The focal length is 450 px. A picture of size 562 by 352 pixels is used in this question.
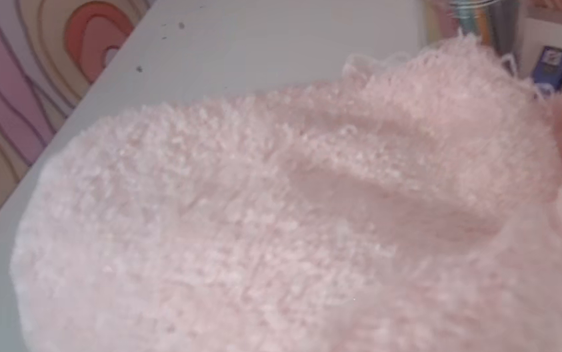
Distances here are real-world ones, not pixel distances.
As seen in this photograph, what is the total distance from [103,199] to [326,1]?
1.678 ft

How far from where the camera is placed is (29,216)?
0.128 meters

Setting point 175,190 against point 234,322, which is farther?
point 175,190

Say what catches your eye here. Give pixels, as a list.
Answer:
- rag [371, 287]

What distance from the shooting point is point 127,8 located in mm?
743

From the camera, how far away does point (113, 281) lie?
10.6 cm

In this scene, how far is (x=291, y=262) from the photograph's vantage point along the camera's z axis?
0.283 ft

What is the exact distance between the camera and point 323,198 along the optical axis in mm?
97

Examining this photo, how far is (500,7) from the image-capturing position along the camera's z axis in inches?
11.99

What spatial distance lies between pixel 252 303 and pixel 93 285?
41 millimetres

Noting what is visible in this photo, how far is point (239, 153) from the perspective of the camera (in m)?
0.114

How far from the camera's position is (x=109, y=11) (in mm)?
726

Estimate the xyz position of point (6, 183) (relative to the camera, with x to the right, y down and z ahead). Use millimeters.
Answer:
(-329, 18, 672)

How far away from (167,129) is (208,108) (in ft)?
0.037

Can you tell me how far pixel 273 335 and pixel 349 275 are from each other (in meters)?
0.017

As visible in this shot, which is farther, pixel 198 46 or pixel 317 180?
pixel 198 46

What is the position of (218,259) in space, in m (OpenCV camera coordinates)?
(-0.012, 0.016, 0.096)

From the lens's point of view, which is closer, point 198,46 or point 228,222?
point 228,222
